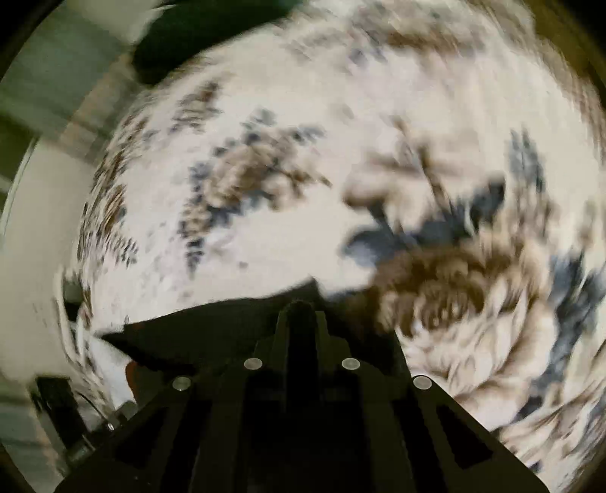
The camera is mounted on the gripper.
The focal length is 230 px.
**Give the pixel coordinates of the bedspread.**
[303, 151]

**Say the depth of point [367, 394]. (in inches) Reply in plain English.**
The image puts point [367, 394] at a depth of 2.4 inches.

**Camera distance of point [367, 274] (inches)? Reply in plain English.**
From where the picture was taken, point [367, 274] is about 7.7 inches away.

